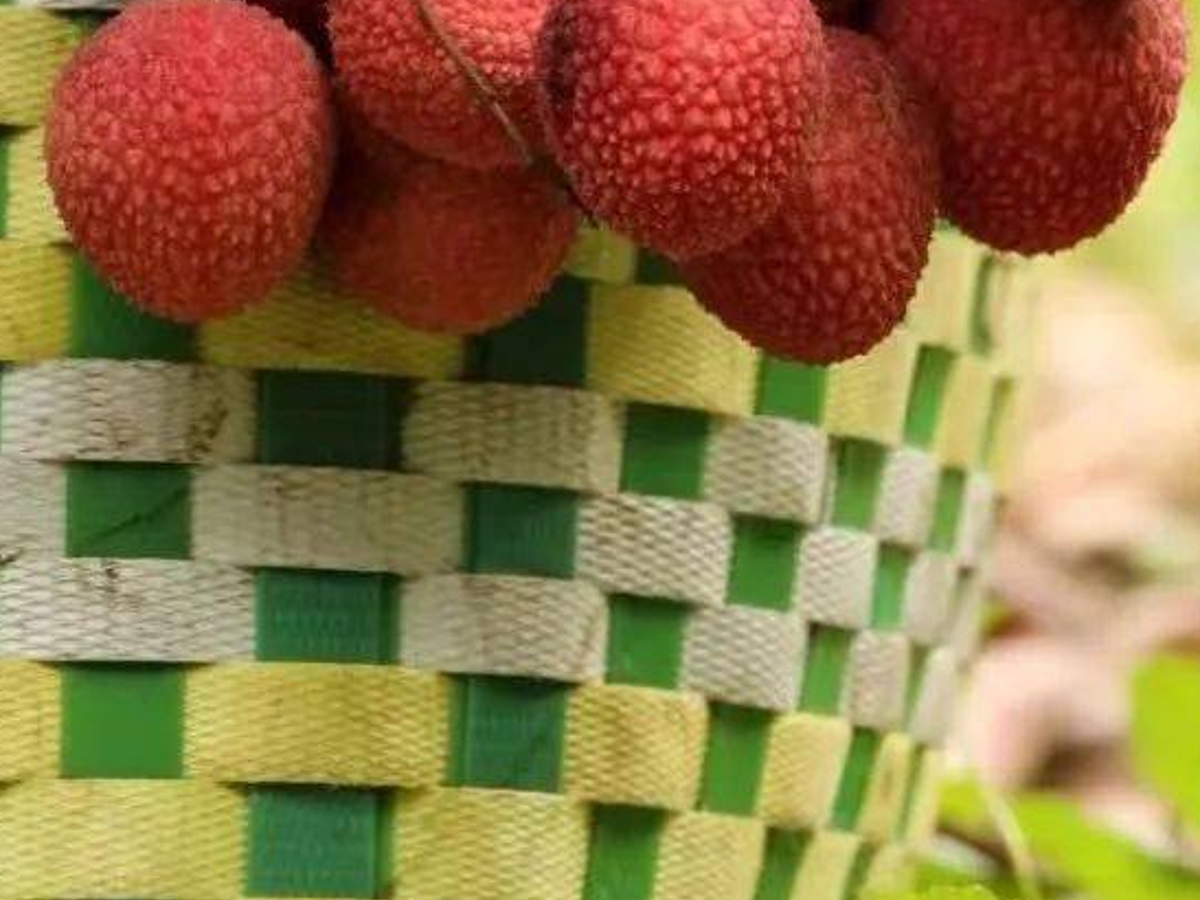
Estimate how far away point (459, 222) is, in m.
1.085
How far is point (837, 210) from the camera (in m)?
1.068
